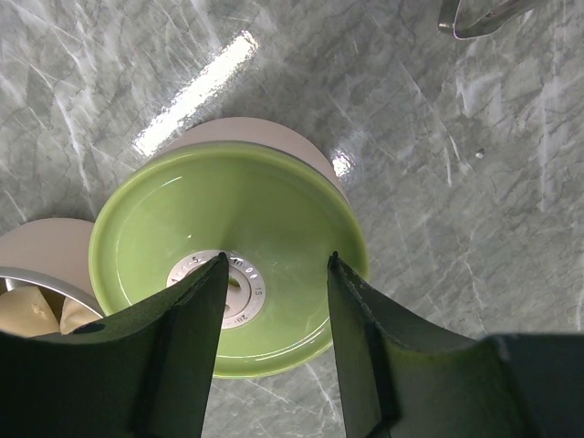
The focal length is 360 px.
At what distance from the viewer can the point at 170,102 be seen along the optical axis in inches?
7.33

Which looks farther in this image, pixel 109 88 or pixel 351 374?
pixel 109 88

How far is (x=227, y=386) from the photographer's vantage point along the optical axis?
0.937ft

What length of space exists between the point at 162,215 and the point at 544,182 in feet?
0.699

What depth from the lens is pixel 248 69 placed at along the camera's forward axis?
0.180 meters

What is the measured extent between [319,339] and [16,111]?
19.6 cm

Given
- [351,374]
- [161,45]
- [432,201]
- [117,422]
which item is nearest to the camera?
[117,422]

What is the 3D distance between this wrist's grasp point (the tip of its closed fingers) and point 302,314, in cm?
2.8

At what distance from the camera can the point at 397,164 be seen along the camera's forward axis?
203mm

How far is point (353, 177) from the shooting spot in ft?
0.677

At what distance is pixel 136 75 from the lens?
18.0 cm

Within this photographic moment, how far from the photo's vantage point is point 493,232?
8.83 inches

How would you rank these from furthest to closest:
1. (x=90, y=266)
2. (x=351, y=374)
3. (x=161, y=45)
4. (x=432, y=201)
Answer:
(x=432, y=201)
(x=161, y=45)
(x=90, y=266)
(x=351, y=374)

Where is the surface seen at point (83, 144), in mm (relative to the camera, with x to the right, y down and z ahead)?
(-114, -42, 195)

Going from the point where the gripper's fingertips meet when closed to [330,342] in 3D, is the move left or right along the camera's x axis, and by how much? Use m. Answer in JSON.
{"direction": "right", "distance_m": 0.024}

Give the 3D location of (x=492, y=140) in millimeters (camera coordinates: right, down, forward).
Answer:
(112, -45, 197)

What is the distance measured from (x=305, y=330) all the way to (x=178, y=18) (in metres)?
0.159

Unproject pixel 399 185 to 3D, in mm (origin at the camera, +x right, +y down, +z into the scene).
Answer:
(64, -21, 209)

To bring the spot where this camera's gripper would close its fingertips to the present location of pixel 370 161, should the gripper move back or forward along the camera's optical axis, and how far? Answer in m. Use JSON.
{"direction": "forward", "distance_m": 0.053}

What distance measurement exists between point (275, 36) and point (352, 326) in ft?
0.475

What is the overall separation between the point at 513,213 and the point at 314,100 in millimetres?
141

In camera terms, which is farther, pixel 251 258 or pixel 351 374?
pixel 251 258

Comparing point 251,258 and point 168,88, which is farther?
point 168,88

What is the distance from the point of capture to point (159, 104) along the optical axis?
0.187 m

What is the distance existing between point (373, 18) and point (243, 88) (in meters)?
0.072

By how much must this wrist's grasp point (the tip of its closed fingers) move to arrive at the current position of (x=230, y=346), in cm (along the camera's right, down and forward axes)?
(-2.3, 4.1, 1.9)

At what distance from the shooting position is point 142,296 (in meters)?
0.150
